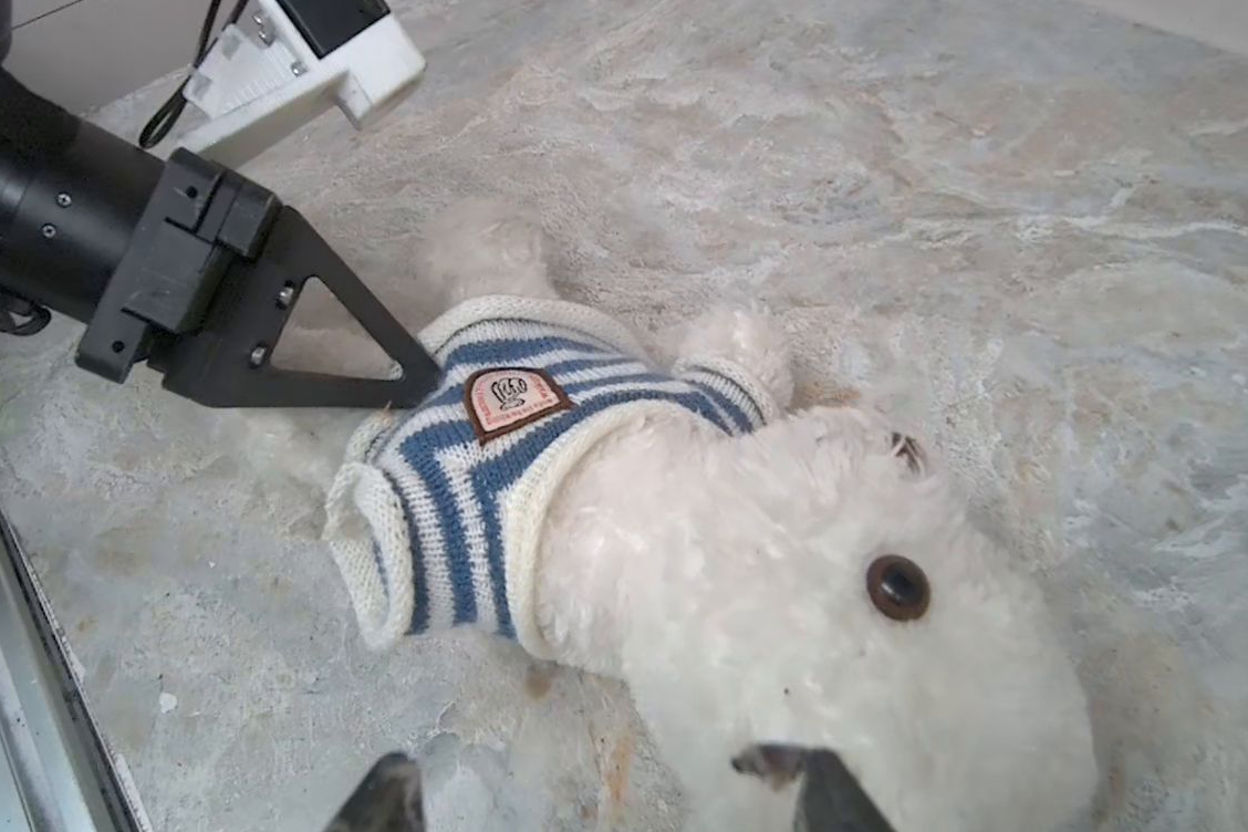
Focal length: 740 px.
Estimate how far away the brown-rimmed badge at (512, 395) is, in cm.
24.7
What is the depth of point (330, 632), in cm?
30.7
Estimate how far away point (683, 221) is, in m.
0.432
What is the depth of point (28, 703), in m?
0.299
